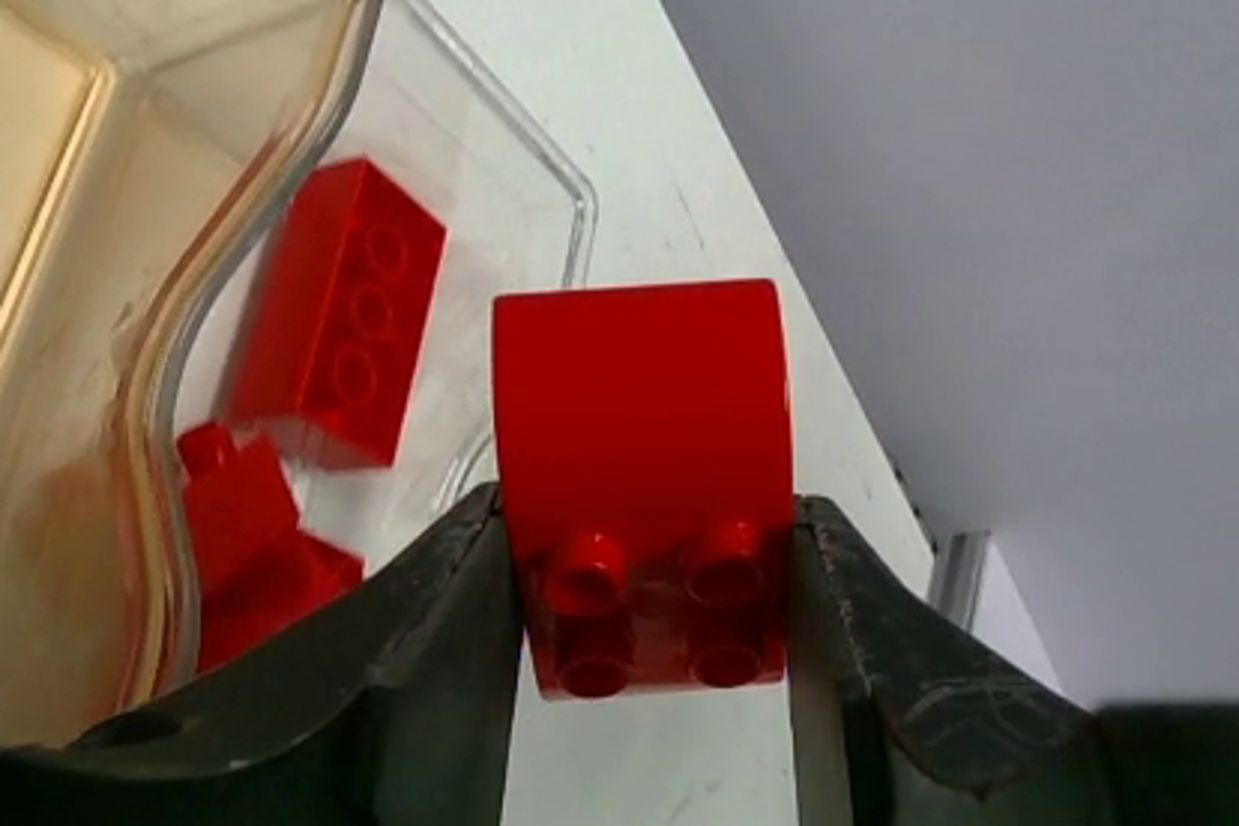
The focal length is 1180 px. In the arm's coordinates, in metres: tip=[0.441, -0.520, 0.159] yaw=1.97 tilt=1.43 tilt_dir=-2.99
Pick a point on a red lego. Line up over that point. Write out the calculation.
Red lego: pixel (644, 447)
Where the gripper would land: (47, 619)
Offset right in the image: about -0.018 m (measured parallel to the ground, though from here the point appears right of the landing spot)
Offset up in the image: about 0.001 m
Image right, in the arm's axes = (cos(yaw), sin(yaw)) = (cos(1.97), sin(1.97)) = (-0.389, 0.921)
Image up, in the arm's axes = (-sin(yaw), cos(yaw)) = (-0.921, -0.389)
Move = offset right * image right + offset up * image up = -0.018 * (-0.389, 0.921) + 0.001 * (-0.921, -0.389) = (0.006, -0.017) m
Target = tip + move = (0.441, -0.520) + (0.006, -0.017) = (0.447, -0.537) m
Length of the move = sqrt(0.006^2 + (-0.017)^2) = 0.018 m
Lined up before moving (within 0.02 m)? 0.018 < 0.02, so yes
